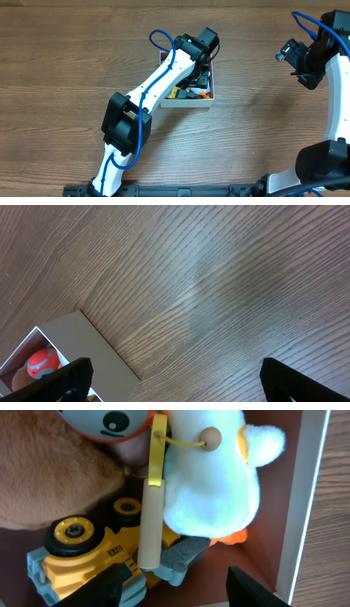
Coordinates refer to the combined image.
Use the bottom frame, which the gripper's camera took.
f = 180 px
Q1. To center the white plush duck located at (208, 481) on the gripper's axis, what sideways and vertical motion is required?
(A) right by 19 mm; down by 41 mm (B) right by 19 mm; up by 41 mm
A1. B

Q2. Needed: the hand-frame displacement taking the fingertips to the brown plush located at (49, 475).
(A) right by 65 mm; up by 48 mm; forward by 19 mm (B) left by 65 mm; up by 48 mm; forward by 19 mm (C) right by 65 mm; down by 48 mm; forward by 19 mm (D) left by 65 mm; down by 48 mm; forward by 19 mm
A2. B

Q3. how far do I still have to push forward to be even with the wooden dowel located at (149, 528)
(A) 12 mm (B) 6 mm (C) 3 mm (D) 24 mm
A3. D

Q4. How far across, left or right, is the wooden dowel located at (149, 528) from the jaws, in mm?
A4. Left by 16 mm

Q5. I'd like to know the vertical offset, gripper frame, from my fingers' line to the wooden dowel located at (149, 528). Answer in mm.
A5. Up by 12 mm

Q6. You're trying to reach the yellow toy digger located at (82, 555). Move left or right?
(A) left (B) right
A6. A

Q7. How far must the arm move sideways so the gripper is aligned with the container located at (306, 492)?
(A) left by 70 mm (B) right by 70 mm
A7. B

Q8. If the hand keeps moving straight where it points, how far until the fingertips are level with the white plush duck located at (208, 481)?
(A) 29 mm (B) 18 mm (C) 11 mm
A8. A

